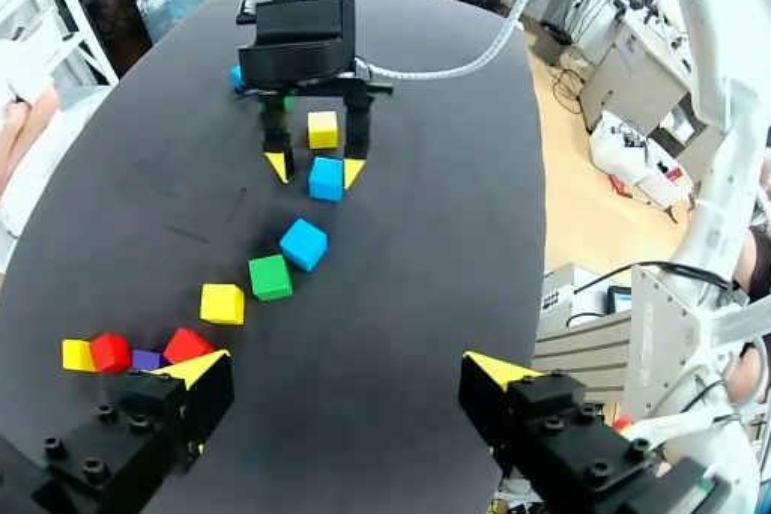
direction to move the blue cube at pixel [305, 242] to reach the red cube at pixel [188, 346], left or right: left
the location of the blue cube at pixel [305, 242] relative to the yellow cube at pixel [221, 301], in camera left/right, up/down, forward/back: 2.7 in to the right, 1.9 in up and 0.9 in forward
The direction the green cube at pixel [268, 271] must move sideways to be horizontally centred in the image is right.
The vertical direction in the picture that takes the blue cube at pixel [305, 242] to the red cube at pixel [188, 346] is down.
